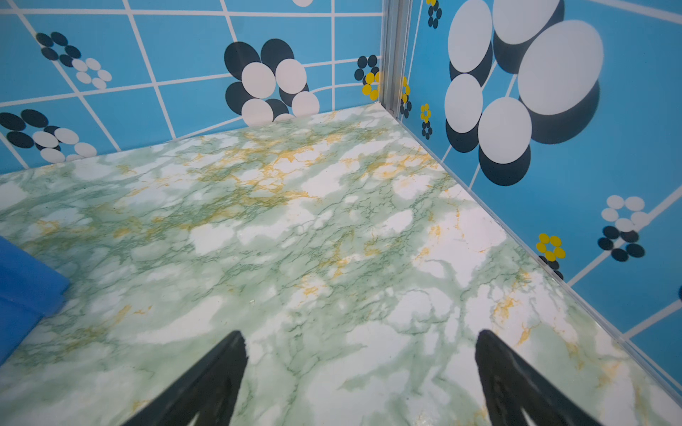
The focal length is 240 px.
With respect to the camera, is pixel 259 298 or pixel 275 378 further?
pixel 259 298

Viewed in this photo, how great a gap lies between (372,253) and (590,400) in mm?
189

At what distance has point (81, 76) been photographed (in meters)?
0.34

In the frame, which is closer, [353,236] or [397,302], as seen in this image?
[397,302]

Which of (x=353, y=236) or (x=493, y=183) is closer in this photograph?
(x=353, y=236)

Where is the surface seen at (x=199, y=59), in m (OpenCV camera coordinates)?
(-0.243, -0.221, 0.378)

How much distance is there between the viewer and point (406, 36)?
442mm

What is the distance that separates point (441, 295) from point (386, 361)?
0.08 m

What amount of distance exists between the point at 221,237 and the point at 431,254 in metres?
0.23

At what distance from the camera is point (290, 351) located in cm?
18.9

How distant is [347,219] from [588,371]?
0.23 meters

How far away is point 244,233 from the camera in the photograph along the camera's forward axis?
0.874ft

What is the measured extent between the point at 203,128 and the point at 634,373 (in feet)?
1.99

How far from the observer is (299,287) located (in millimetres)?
225

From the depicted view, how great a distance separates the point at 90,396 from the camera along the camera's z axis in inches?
6.66

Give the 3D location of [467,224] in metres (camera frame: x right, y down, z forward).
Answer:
(0.135, 0.019, 0.278)

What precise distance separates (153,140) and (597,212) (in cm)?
63.1

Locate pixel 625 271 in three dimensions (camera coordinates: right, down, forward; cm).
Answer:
(25.9, 5.7, 22.6)

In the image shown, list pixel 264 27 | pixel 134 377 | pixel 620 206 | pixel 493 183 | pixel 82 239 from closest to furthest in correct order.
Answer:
pixel 134 377 < pixel 620 206 < pixel 82 239 < pixel 493 183 < pixel 264 27

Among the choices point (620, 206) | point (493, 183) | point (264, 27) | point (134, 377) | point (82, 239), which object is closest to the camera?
point (134, 377)

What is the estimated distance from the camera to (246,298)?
21.8 cm

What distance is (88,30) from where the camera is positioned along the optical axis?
31.7 cm

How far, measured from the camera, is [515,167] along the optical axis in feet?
1.01
